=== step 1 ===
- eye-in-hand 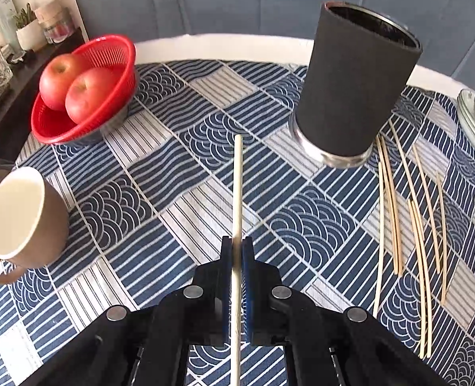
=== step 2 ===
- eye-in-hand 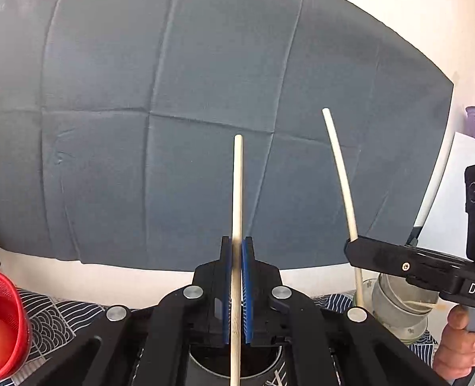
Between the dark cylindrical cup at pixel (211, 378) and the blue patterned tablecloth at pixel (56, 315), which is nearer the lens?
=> dark cylindrical cup
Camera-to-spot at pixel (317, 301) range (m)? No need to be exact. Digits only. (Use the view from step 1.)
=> 0.20
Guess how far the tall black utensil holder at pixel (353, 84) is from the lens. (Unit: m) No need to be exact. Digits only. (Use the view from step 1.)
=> 0.19
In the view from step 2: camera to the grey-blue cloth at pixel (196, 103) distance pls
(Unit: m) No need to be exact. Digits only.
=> 0.36
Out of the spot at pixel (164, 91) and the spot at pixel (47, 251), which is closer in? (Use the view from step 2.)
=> spot at pixel (164, 91)
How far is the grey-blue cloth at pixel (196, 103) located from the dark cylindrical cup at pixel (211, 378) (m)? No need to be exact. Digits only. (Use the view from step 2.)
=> 0.36
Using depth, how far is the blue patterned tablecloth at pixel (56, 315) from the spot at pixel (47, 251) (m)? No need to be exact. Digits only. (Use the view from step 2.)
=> 0.17
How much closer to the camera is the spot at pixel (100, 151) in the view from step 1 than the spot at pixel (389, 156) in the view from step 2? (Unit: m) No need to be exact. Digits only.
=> 0.23
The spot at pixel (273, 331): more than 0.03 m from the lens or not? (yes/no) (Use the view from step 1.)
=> Yes
